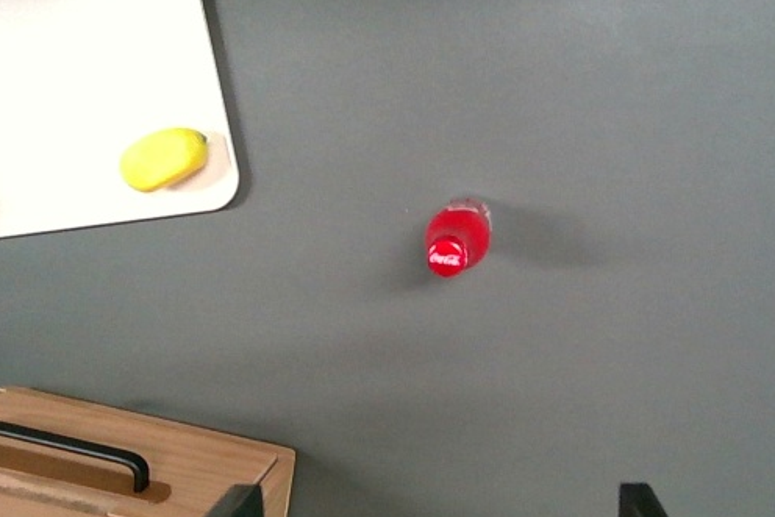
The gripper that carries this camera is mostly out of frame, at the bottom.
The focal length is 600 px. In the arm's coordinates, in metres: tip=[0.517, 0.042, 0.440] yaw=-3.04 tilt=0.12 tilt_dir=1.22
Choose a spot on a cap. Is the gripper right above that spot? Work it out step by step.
Cap: pixel (446, 250)
Going straight down, the gripper lands at: (486, 245)
Offset right in the image ~ -0.026 m
Offset up in the image ~ 0.013 m
Image right, in the arm's axes = (cos(yaw), sin(yaw)) = (cos(-3.04), sin(-3.04)) = (-0.995, -0.101)
Image up, in the arm's axes = (-sin(yaw), cos(yaw)) = (0.101, -0.995)
Move = offset right * image right + offset up * image up = -0.026 * (-0.995, -0.101) + 0.013 * (0.101, -0.995) = (0.027, -0.010) m
New position = tip + move = (0.517, 0.042) + (0.027, -0.010) = (0.544, 0.032) m
Distance to move = sqrt(0.027**2 + (-0.010)**2) = 0.029 m
Lined up (within 0.02 m)? 0.029 >= 0.02, so no
